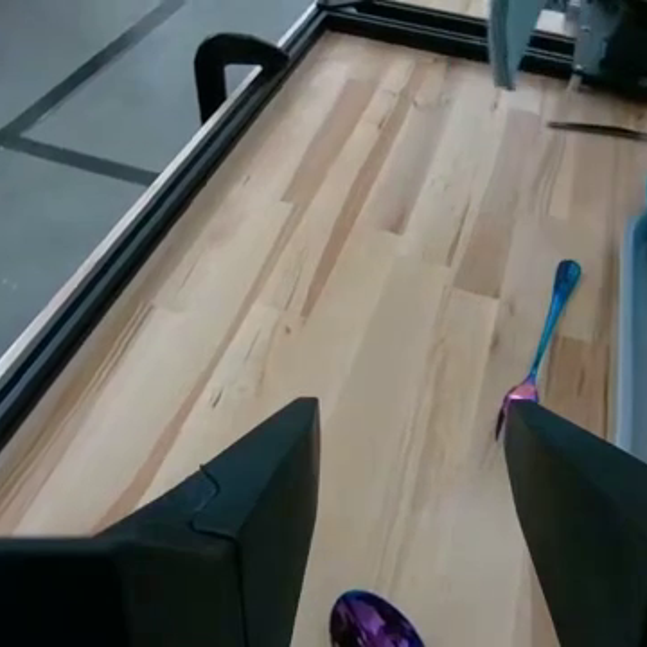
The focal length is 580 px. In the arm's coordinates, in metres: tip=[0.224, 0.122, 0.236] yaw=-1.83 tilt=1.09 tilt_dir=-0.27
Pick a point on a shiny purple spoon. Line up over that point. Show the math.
Shiny purple spoon: pixel (367, 620)
Spot straight below the gripper: below the picture
Gap right in the picture: about -0.008 m
Gap up in the picture: about 0.026 m
Picture right, in the arm's axes = (cos(yaw), sin(yaw)) = (cos(-1.83), sin(-1.83)) = (-0.256, -0.967)
Picture up, in the arm's axes = (-sin(yaw), cos(yaw)) = (0.967, -0.256)
Move = gap right * picture right + gap up * picture up = -0.008 * (-0.256, -0.967) + 0.026 * (0.967, -0.256) = (0.027, 0.001) m
New position = tip + move = (0.224, 0.122) + (0.027, 0.001) = (0.251, 0.123) m
Distance to move = sqrt(0.027^2 + 0.001^2) = 0.027 m
Lined up before the move (within 0.02 m)? 0.027 >= 0.02, so no
